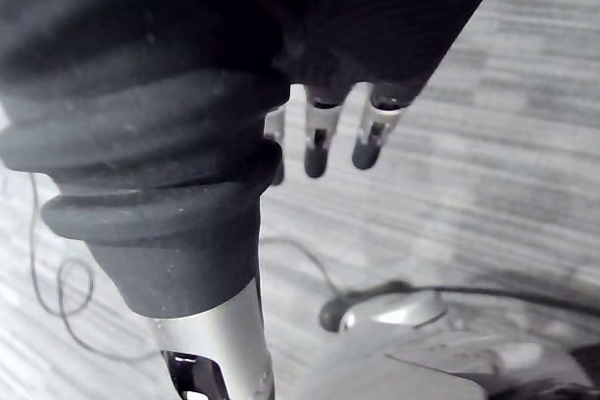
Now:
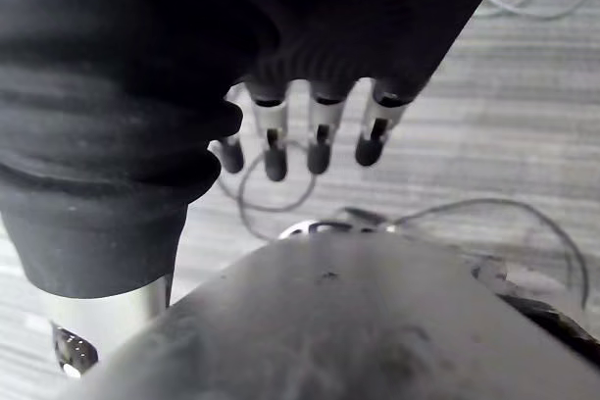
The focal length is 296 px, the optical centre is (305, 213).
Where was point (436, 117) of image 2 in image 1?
[505, 163]
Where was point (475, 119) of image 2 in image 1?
[551, 172]
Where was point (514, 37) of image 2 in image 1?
out of view
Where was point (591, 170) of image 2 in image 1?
out of view
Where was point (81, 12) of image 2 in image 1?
on the gripper
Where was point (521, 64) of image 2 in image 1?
out of view
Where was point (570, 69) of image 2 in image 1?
out of view
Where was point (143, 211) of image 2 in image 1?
on the gripper
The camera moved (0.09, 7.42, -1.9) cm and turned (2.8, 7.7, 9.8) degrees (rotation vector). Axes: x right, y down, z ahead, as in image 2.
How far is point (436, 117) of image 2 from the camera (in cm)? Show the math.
Same point in image 1: (505, 163)
Lens distortion: small
With the camera's turn undone = (505, 163) rotated by (-2.8, -7.7, -9.8) degrees = (441, 154)
Shift in y = 154 - 117 = 37 px
Pixels from centre = 154 - 213 = -59 px
Depth = (focal length * move down - pixels from centre * move ahead) / shift = (296 * 7.42 - (-59) * (-1.9)) / 37 = (2196.32 - 112.1) / 37 = 2084.22 / 37 = 56.3 cm
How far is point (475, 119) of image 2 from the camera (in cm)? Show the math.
Same point in image 1: (551, 172)
Lens distortion: small
With the camera's turn undone = (551, 172) rotated by (-2.8, -7.7, -9.8) degrees = (481, 156)
Shift in y = 156 - 119 = 37 px
Pixels from centre = 156 - 213 = -57 px
Depth = (focal length * move down - pixels from centre * move ahead) / shift = (296 * 7.42 - (-57) * (-1.9)) / 37 = (2196.32 - 108.3) / 37 = 2088.02 / 37 = 56.4 cm
